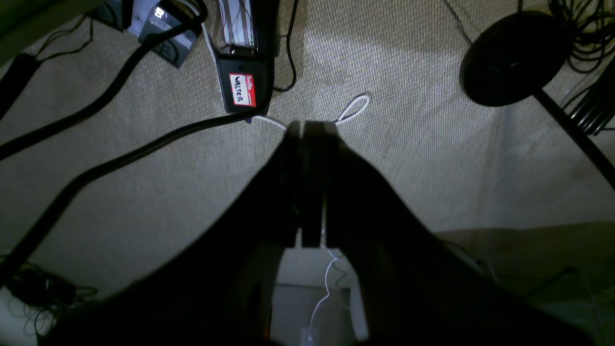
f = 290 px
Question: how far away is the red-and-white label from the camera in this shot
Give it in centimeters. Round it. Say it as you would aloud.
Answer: Fifty-two centimetres

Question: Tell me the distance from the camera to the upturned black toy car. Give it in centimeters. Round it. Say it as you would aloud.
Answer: Not found

